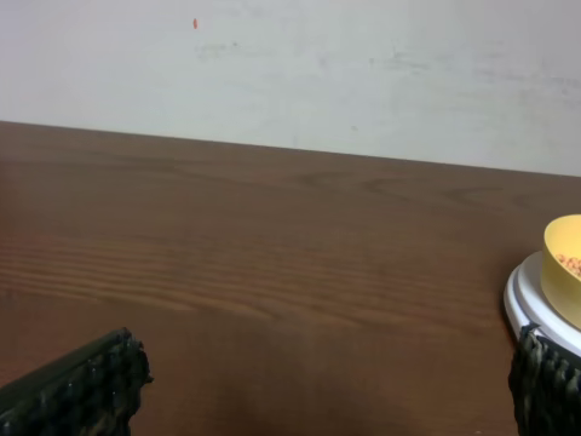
the spot at [317, 108] observed depth	0.578 m.
how much farther the spot at [396, 235] is than the spot at [338, 345]	0.127 m.
measured distance the spot at [559, 184] to the spot at [338, 345]	0.470 m.
the spot at [44, 259] camera depth	0.371 m.
the spot at [44, 259] to the spot at [317, 108] straight line	0.385 m.
distance between the spot at [396, 235] and the spot at [467, 139]	0.255 m.
viewer distance to the spot at [467, 139]	0.572 m.
